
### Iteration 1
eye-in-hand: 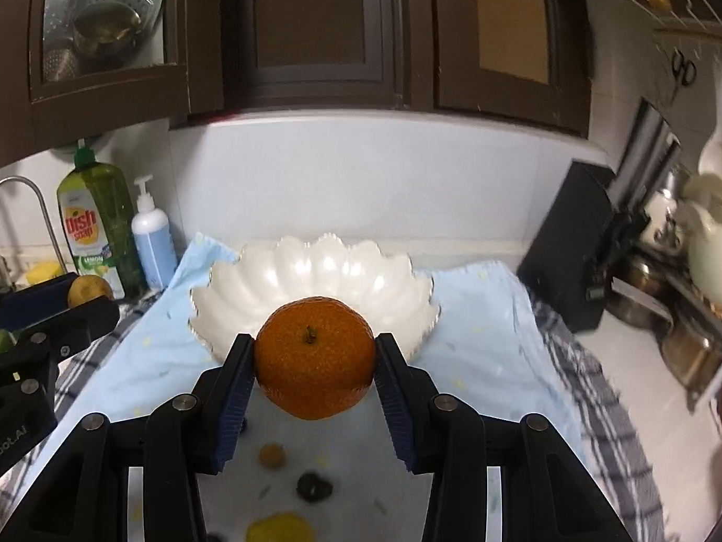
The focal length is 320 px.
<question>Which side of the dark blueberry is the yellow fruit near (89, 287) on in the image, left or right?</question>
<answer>left</answer>

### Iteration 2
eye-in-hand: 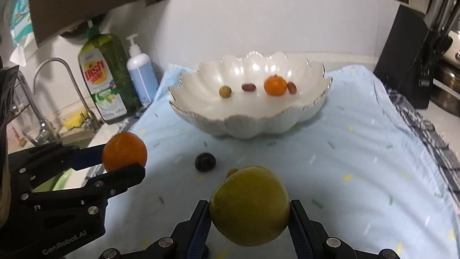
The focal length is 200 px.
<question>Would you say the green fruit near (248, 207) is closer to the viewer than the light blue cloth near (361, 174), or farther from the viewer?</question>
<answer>closer</answer>
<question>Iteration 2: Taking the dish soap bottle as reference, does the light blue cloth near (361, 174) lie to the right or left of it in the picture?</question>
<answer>right</answer>
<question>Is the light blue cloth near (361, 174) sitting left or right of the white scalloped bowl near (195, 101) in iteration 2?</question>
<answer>right</answer>
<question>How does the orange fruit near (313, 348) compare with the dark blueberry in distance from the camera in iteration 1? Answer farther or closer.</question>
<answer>closer</answer>
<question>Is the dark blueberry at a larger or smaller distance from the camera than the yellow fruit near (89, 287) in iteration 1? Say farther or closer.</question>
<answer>farther</answer>
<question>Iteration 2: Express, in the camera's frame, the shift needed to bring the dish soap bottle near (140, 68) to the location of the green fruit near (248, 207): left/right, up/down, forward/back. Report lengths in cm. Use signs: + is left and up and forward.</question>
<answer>[-24.7, -21.4, -27.8]</answer>
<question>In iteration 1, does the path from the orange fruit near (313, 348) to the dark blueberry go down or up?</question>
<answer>down</answer>
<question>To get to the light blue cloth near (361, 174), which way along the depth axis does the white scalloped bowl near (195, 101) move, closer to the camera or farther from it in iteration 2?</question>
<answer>closer</answer>
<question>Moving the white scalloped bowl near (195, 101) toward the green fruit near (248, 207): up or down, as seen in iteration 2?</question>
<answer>down</answer>
